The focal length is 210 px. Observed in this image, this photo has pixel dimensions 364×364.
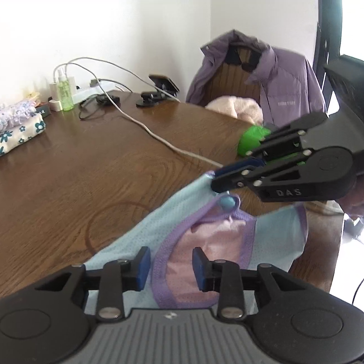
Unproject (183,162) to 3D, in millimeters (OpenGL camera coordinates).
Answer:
(3, 27, -286)

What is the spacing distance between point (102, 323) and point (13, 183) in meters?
0.326

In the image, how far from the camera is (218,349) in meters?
0.039

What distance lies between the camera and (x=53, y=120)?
1.470 ft

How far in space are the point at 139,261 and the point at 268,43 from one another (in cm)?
122.0

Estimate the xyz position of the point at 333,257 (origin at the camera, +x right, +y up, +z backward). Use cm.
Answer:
(16.4, -7.5, -16.9)

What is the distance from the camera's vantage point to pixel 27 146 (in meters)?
0.347

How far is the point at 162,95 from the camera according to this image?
19.55 inches

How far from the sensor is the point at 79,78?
1.977 ft

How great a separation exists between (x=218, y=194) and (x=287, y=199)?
8.2 centimetres

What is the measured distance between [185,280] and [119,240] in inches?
2.81

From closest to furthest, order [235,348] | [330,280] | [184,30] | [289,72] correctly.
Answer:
[235,348]
[330,280]
[289,72]
[184,30]

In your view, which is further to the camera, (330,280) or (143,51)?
(143,51)

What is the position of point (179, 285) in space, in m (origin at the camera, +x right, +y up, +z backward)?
(-0.001, -0.078, -0.145)

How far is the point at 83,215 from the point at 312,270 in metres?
0.246

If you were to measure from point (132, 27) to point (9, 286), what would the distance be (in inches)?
35.47

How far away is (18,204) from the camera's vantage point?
22.0 cm

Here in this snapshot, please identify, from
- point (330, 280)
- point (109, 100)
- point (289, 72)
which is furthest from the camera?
point (289, 72)

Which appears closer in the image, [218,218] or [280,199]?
[280,199]

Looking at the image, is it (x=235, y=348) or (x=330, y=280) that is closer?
(x=235, y=348)

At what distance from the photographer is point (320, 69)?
79.7 centimetres

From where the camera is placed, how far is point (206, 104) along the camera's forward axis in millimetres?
877

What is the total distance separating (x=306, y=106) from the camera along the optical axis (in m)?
0.623
